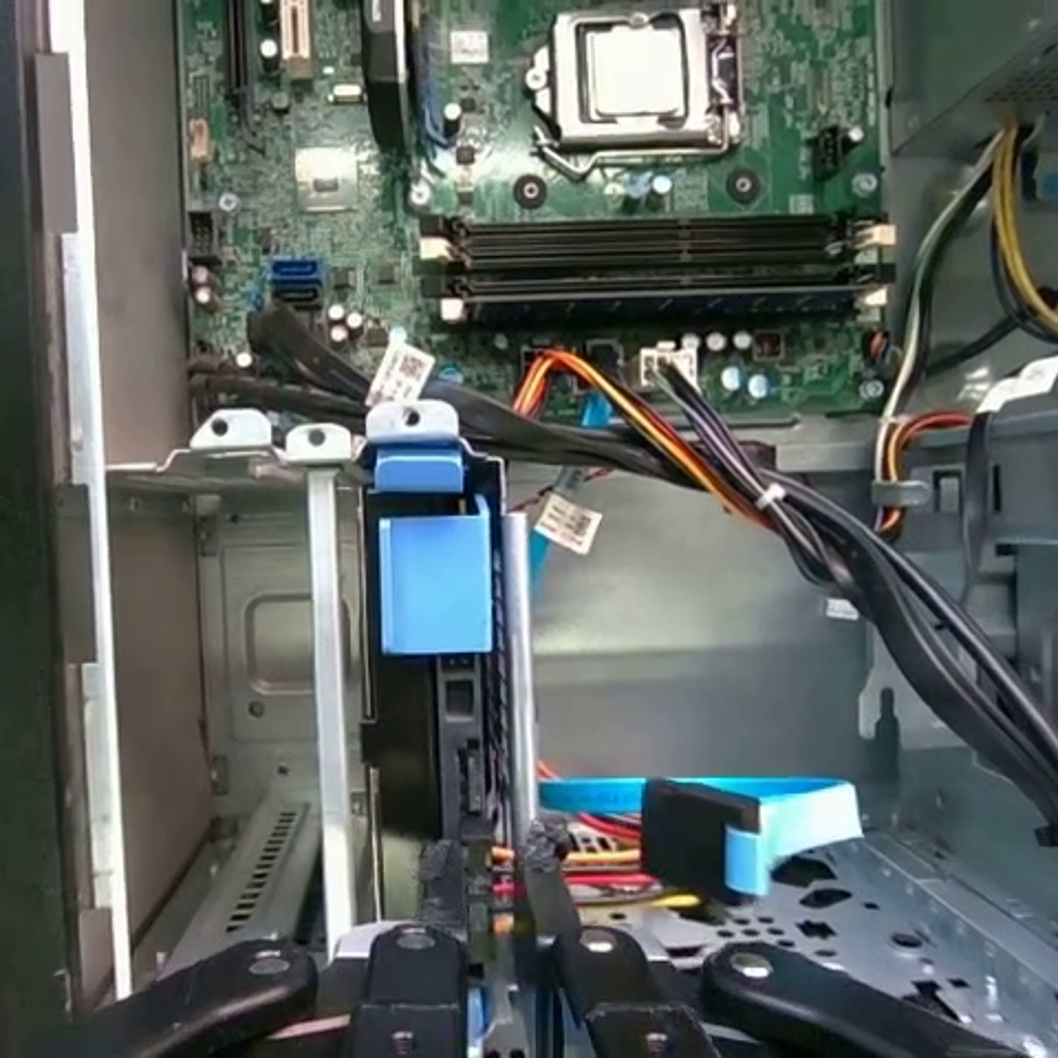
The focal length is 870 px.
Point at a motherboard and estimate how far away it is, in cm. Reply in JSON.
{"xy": [631, 186], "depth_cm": 30.1}
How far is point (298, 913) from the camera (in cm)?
22.5
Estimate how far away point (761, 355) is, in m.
0.303
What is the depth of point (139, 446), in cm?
23.9
